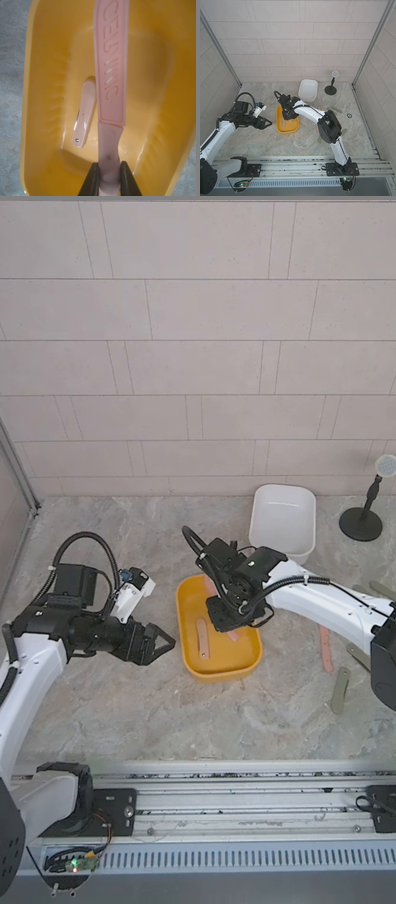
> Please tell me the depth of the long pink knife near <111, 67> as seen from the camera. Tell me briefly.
Around 0.067 m.
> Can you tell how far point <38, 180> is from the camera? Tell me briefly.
Point <38, 180> sits about 0.172 m away.
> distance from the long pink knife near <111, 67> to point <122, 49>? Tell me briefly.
That's roughly 0.012 m.
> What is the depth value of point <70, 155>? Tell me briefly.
I'd estimate 0.198 m.
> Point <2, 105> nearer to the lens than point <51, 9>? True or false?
False
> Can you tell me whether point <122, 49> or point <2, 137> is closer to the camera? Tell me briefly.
Looks like point <122, 49>.
